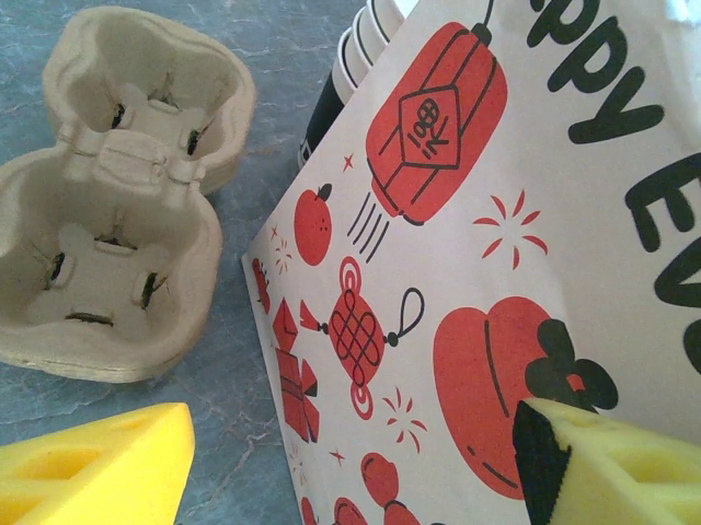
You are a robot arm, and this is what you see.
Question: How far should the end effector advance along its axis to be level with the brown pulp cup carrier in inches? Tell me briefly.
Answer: 6 in or so.

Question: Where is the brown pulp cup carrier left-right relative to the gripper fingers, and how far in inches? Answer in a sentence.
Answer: That's 5 in left.

